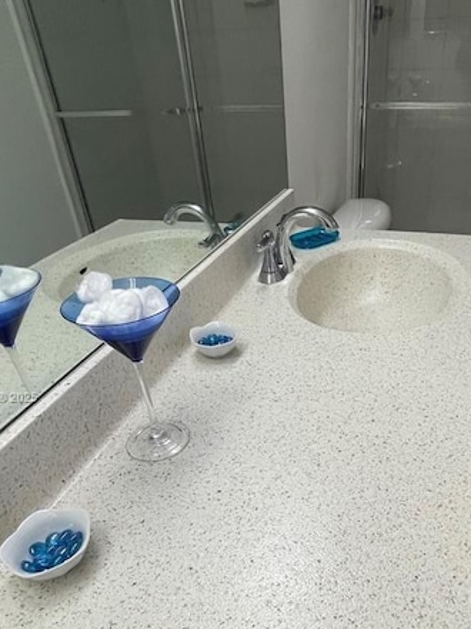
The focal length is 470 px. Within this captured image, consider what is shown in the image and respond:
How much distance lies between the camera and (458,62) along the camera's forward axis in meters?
2.26

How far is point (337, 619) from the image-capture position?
1.31ft

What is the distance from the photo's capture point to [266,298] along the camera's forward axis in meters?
1.07

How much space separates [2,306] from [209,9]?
864mm

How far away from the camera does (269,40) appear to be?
1.32 metres

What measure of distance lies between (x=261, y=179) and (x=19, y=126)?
74cm

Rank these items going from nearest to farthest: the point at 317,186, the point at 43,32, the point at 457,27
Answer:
the point at 43,32
the point at 317,186
the point at 457,27

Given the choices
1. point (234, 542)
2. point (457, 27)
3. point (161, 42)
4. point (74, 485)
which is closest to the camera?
point (234, 542)

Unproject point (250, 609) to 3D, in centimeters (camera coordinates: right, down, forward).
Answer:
(1, 29, 43)

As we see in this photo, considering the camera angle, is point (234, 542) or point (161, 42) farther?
point (161, 42)

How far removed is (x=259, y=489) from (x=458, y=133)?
7.69ft

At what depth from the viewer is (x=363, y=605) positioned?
409mm

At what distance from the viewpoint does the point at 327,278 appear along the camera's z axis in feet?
4.03

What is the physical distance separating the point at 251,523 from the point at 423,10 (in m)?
2.49

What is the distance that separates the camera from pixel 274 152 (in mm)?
1409

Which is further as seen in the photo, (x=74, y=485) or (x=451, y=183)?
(x=451, y=183)

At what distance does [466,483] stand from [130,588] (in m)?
0.40

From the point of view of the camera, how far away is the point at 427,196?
8.29 feet

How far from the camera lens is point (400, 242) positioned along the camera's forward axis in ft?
4.09

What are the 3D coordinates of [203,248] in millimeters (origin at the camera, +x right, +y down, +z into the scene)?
(-57, -129, 1075)

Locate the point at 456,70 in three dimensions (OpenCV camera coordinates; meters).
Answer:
(1.04, -1.10, 2.28)

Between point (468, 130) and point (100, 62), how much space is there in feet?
6.73

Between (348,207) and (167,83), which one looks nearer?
(167,83)
